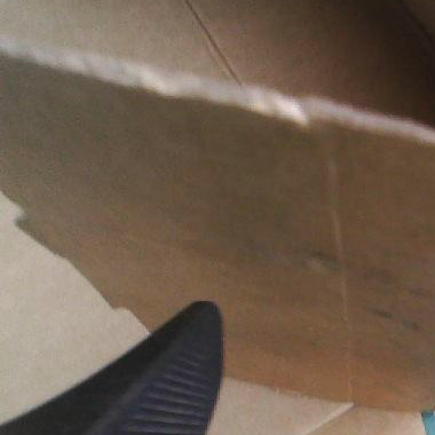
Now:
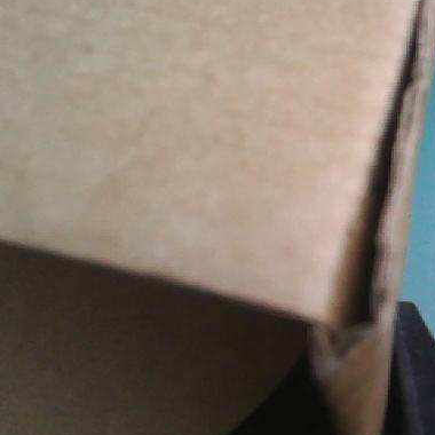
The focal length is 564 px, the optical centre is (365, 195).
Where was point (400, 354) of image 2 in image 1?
on the gripper
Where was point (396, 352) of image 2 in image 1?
on the gripper
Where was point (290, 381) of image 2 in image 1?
on the gripper
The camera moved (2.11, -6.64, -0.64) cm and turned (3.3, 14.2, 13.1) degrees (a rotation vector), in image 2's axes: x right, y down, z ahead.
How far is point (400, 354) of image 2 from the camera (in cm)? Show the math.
Match in image 1: it moves with the camera, so can't triangulate
Estimated depth ≈ 9.6 cm
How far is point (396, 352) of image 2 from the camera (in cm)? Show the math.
Match in image 1: it moves with the camera, so can't triangulate
Estimated depth ≈ 9.7 cm
